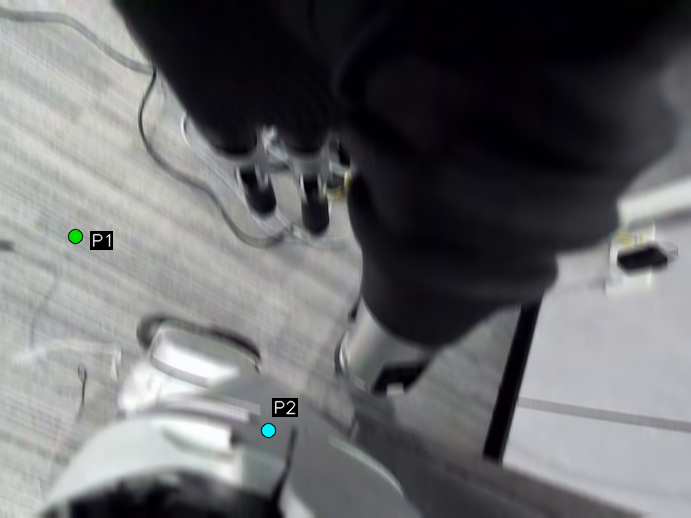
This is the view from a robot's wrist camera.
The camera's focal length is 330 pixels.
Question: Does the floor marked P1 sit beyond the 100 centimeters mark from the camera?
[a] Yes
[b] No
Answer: b

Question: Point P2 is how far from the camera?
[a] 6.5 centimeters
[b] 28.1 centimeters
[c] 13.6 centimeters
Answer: c

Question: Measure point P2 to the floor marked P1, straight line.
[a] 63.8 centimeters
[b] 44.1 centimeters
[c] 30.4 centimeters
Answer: a

